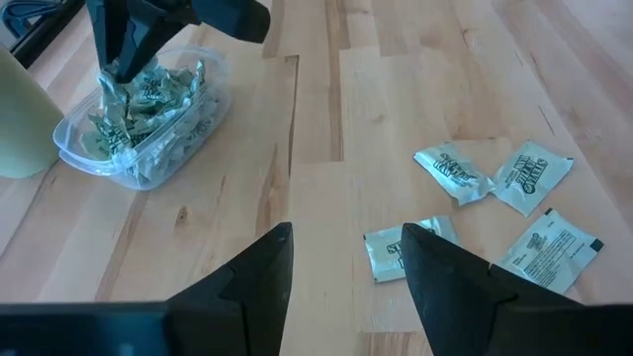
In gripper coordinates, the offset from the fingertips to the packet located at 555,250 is 5.3 in to the right, 2.0 in down and 2.8 in forward.
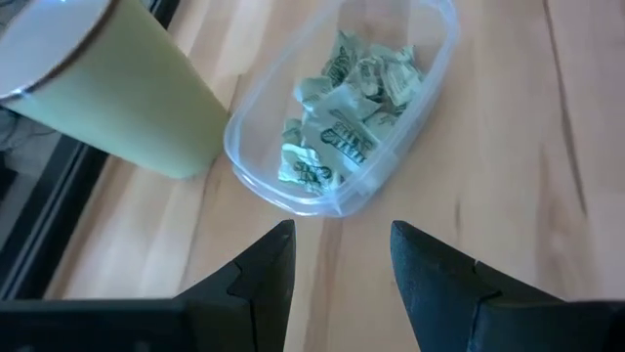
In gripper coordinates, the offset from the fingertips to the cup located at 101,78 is 4.7 in to the left, 1.9 in up and 2.7 in forward.
